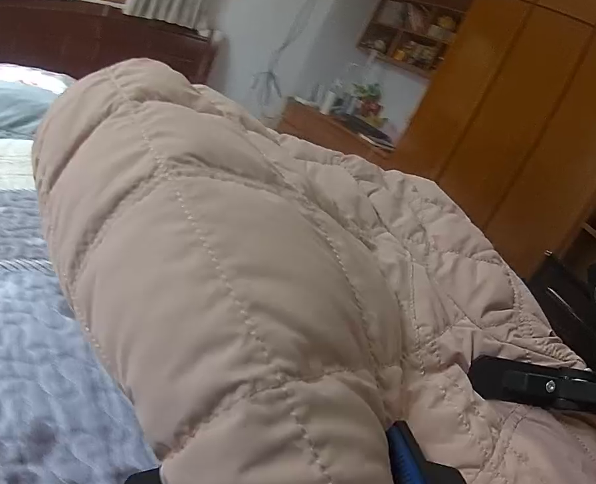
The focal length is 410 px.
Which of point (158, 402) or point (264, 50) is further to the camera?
point (264, 50)

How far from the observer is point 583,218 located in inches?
55.11

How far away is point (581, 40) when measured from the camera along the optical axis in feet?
4.54

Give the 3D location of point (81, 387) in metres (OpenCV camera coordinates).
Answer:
(-0.145, 0.091, 0.231)

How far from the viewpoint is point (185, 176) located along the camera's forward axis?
0.12 metres

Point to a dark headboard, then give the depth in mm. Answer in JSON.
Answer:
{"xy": [73, 34], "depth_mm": 1967}

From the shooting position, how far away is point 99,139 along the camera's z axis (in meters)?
0.13

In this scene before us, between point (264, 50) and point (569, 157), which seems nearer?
point (569, 157)

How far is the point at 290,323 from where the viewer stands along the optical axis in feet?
0.30

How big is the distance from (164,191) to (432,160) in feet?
6.83

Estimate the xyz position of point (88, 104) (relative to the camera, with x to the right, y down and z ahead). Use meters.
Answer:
(-0.086, -0.062, 0.149)

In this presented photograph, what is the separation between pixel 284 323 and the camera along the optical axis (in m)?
0.09

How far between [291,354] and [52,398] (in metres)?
0.21

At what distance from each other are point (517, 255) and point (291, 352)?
180.8cm

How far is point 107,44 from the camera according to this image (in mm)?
2116

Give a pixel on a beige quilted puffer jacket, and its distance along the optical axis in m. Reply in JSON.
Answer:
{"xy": [239, 300], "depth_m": 0.091}

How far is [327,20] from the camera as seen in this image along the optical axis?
283.9 centimetres

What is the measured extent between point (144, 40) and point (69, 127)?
2575 millimetres
